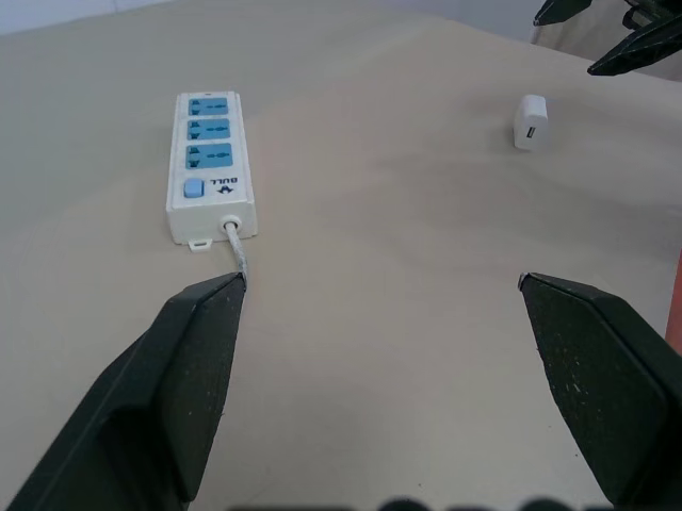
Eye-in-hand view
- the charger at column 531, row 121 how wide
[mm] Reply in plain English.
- The charger at column 531, row 121 is roughly 31mm across.
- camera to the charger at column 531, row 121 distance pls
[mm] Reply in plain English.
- The distance from the camera to the charger at column 531, row 121 is 395mm.
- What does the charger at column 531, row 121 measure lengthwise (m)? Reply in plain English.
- At its longest, the charger at column 531, row 121 measures roughly 0.054m.
